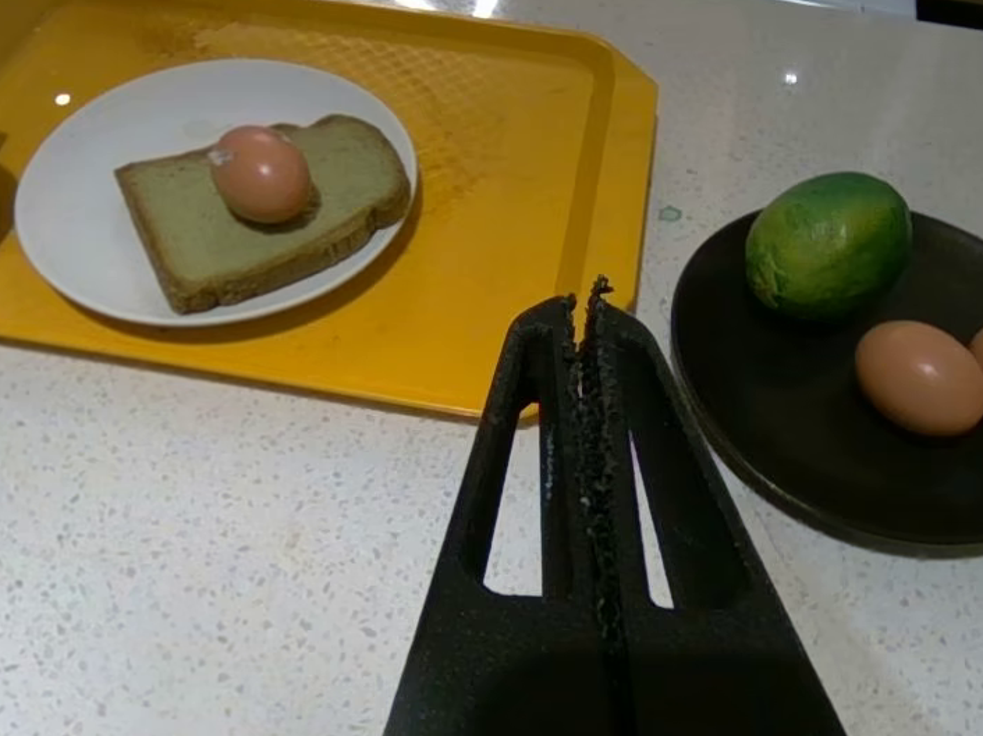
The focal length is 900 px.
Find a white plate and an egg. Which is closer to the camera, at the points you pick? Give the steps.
White plate: pixel (167, 112), depth ≈ 50.2 cm
Egg: pixel (922, 383), depth ≈ 37.8 cm
Compare the depths: 37.8 < 50.2
Closer: egg
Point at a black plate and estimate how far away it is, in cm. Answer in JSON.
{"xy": [965, 494], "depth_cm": 37.7}
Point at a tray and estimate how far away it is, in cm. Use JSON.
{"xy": [520, 100], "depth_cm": 54.2}
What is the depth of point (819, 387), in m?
0.41
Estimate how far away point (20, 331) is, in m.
0.41
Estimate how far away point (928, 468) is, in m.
0.39
